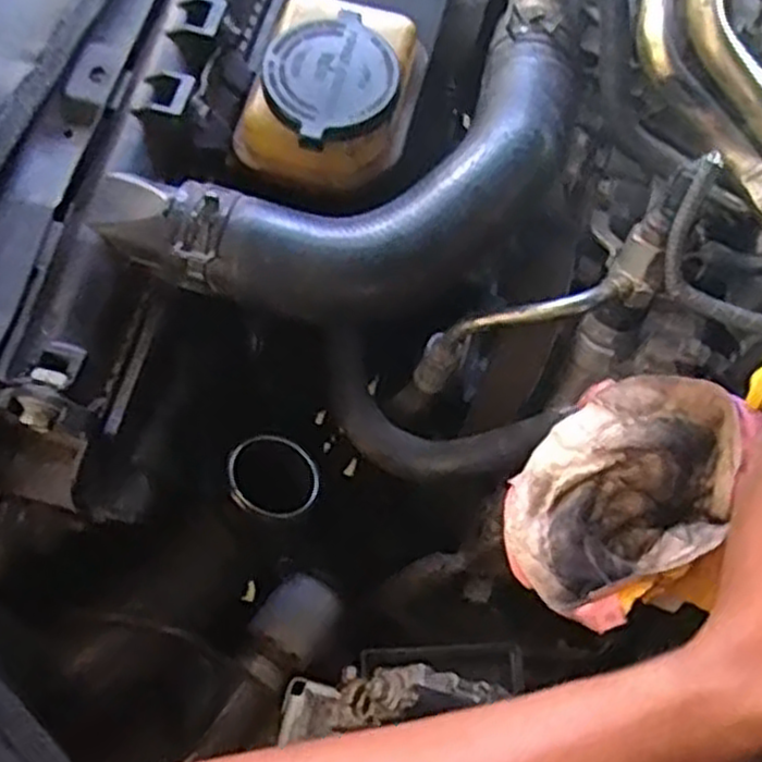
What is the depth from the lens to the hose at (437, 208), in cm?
40.5
